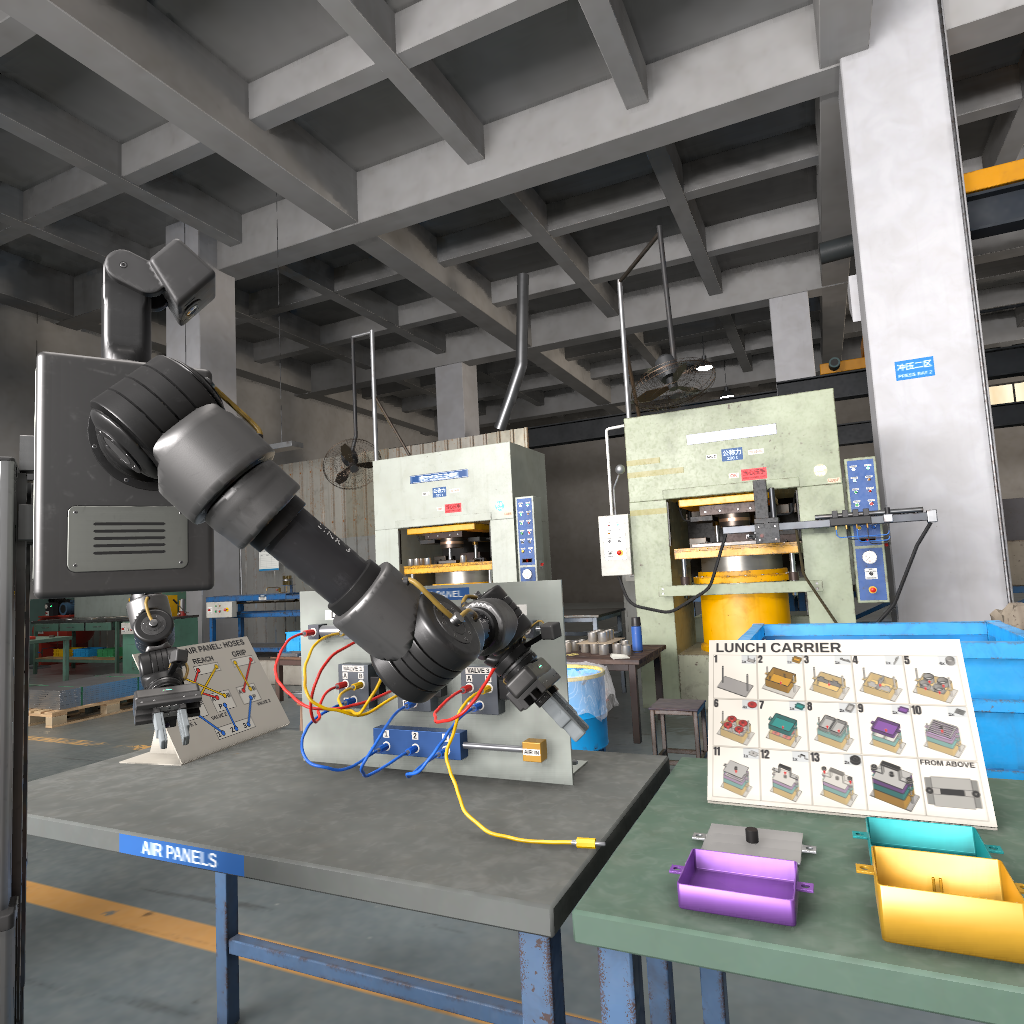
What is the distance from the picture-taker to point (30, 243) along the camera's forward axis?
11.67m

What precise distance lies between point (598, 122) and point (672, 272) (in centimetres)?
616.1

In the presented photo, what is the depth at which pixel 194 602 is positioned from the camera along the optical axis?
1050.6cm

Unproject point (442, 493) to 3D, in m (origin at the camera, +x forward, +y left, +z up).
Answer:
(7.117, 0.743, 0.198)

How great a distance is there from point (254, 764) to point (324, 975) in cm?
65.8

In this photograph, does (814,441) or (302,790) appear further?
(814,441)

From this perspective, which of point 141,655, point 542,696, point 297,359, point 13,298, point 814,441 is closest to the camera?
point 542,696

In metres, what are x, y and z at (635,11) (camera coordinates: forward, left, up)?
(7.446, -1.381, 5.595)

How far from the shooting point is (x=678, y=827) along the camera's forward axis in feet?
3.50

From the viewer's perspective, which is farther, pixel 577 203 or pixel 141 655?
pixel 577 203

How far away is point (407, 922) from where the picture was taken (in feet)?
7.90

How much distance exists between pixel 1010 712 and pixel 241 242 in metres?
11.78

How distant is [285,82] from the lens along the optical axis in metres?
7.94

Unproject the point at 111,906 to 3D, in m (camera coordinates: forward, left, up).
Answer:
(2.649, 1.593, -1.569)

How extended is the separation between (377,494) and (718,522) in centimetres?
368.2

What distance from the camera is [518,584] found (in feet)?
4.51

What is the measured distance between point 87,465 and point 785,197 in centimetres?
1305.5

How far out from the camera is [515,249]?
1280.2 centimetres

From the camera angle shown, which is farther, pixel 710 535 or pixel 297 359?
pixel 297 359

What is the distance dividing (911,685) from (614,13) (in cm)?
790.3

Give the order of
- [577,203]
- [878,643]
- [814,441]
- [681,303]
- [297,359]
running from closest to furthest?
[878,643] < [814,441] < [577,203] < [681,303] < [297,359]

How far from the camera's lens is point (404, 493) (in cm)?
732.4

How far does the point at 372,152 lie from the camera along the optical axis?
9.67 m
